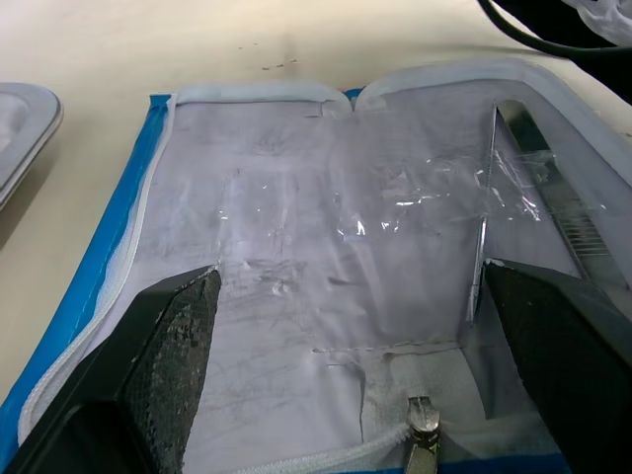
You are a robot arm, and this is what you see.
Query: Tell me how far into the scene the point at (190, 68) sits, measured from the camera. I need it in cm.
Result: roughly 21.1cm
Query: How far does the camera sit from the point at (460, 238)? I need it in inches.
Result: roughly 4.5in
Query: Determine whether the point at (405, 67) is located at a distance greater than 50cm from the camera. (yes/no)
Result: no
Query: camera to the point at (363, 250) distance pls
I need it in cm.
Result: roughly 11.4cm
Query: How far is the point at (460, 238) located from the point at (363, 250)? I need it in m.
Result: roughly 0.028m
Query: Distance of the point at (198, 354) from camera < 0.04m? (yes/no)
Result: no
